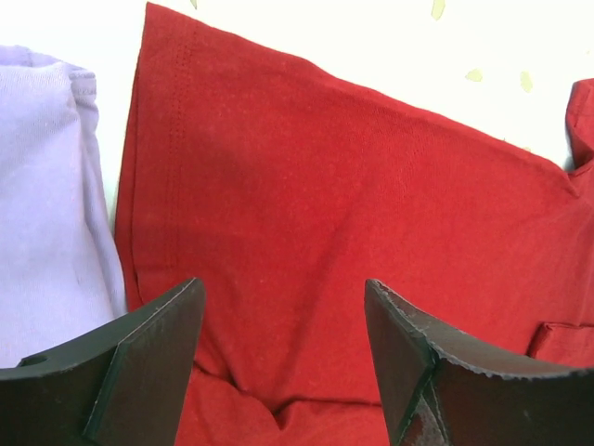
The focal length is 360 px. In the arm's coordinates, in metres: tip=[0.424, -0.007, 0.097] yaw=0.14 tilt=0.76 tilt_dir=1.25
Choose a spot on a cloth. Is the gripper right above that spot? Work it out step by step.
Cloth: at (281, 183)
Going straight down, the gripper lands at: (235, 243)
Offset right in the image ≈ 0.031 m
Offset up in the image ≈ 0.036 m
Image right, in the arm's axes = (cos(yaw), sin(yaw)) = (cos(0.14), sin(0.14)) = (0.990, 0.140)
Image up, in the arm's axes = (-sin(yaw), cos(yaw)) = (-0.140, 0.990)
Move = offset right × image right + offset up × image up = 0.031 × (0.990, 0.140) + 0.036 × (-0.140, 0.990) = (0.026, 0.040) m
Target = tip + move = (0.424, -0.007) + (0.026, 0.040) = (0.450, 0.033) m
Distance to move = √(0.026² + 0.040²) = 0.048 m
Lined up (within 0.02 m)? 0.048 ≥ 0.02, so no
